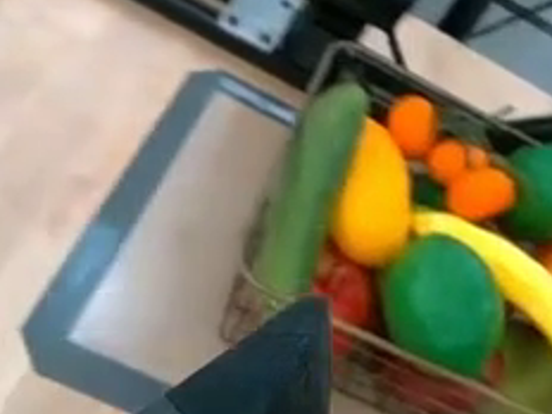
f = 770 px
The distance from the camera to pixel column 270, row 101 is 65.4 cm.
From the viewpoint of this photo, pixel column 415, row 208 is 51.3 cm away.
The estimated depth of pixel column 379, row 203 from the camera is 48.2 cm.
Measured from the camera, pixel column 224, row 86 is 64.8 cm away.
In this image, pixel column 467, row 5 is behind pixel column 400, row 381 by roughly 128.6 cm.
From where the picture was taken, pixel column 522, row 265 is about 46.1 cm away.
